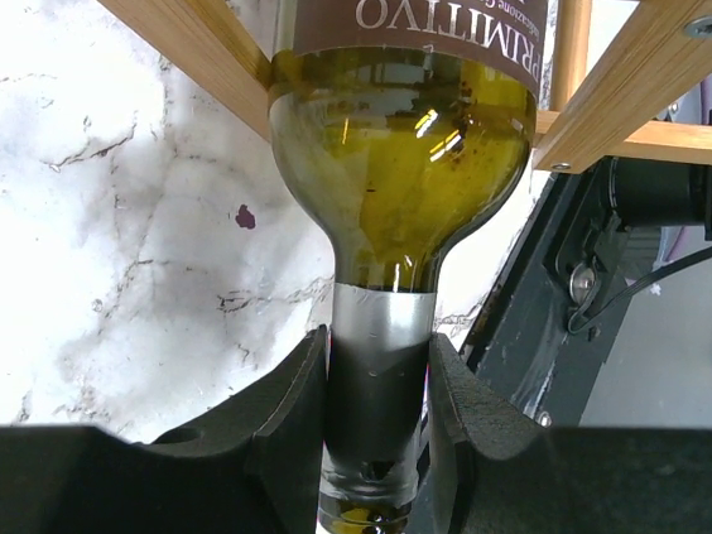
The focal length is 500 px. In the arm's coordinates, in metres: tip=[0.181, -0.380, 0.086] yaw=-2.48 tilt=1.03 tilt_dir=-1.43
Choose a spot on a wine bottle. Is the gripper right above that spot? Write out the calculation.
Wine bottle: pixel (397, 150)
Going straight down, the gripper lands at: (271, 322)
Error right in the picture ≈ -0.020 m, ignoring height (the point only appears right of the landing spot because of the viewpoint)
Error up in the picture ≈ 0.049 m
Picture right, in the arm's axes = (cos(yaw), sin(yaw)) = (cos(-2.48), sin(-2.48)) = (-0.789, -0.614)
Picture up, in the arm's axes = (-sin(yaw), cos(yaw)) = (0.614, -0.789)
Move = error right × picture right + error up × picture up = -0.020 × (-0.789, -0.614) + 0.049 × (0.614, -0.789) = (0.046, -0.026) m
Goal = tip + move = (0.181, -0.380) + (0.046, -0.026) = (0.227, -0.406) m
Distance to move = √(0.046² + (-0.026)²) = 0.053 m
Lined up (within 0.02 m)? 0.053 ≥ 0.02, so no
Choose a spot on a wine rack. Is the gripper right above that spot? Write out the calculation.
Wine rack: pixel (182, 29)
Going straight down, the gripper lands at: (271, 322)
Error right in the picture ≈ -0.060 m
Error up in the picture ≈ 0.072 m
Picture right, in the arm's axes = (cos(yaw), sin(yaw)) = (cos(-2.48), sin(-2.48)) = (-0.789, -0.614)
Picture up, in the arm's axes = (-sin(yaw), cos(yaw)) = (0.614, -0.789)
Move = error right × picture right + error up × picture up = -0.060 × (-0.789, -0.614) + 0.072 × (0.614, -0.789) = (0.092, -0.020) m
Goal = tip + move = (0.181, -0.380) + (0.092, -0.020) = (0.273, -0.400) m
Distance to move = √(0.092² + (-0.020)²) = 0.094 m
Lined up (within 0.02 m)? 0.094 ≥ 0.02, so no
